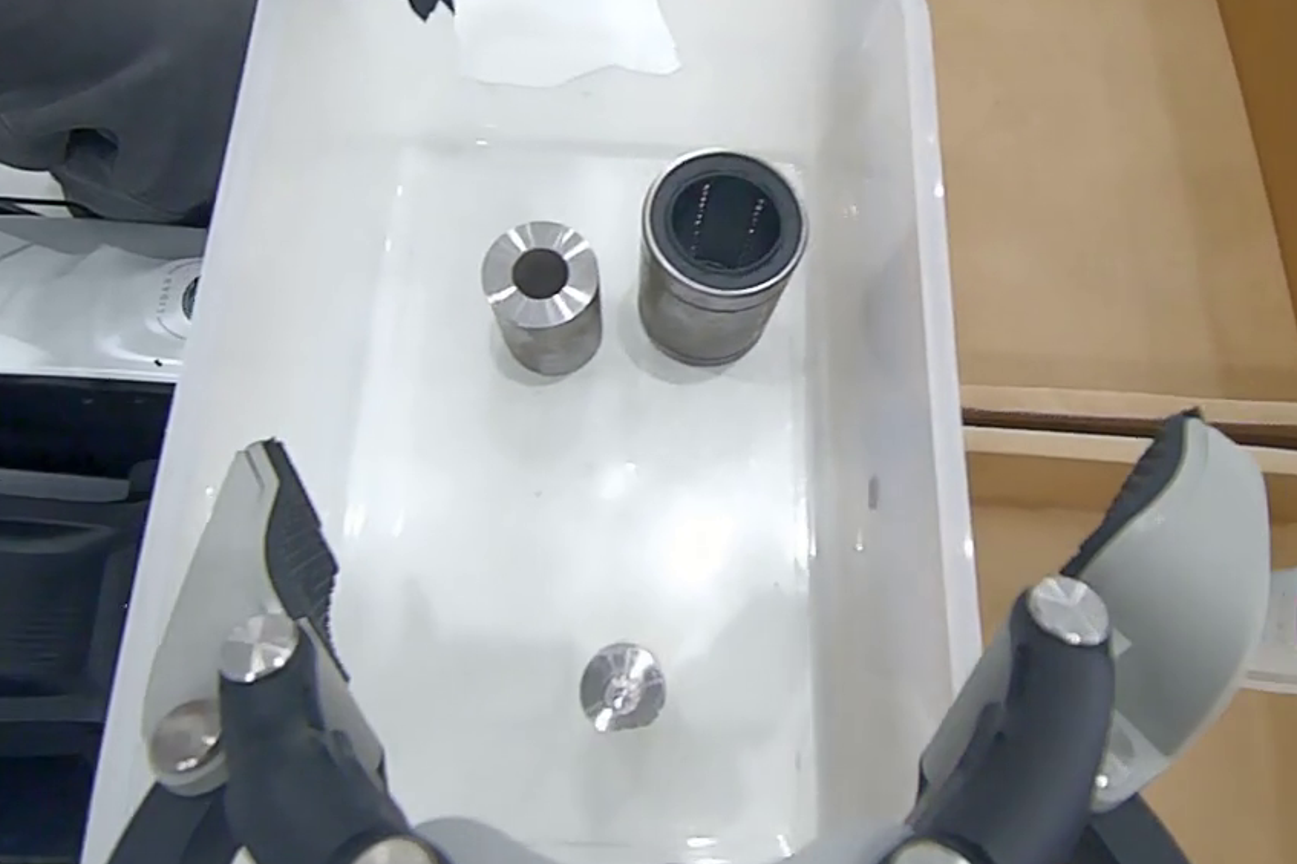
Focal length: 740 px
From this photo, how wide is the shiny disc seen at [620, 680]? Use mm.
25 mm
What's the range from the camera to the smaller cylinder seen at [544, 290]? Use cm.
24.9 cm
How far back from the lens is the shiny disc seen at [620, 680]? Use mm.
209 mm
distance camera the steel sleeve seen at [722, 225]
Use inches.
9.9 in
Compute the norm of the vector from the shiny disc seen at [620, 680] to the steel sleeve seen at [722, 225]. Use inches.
5.8 in
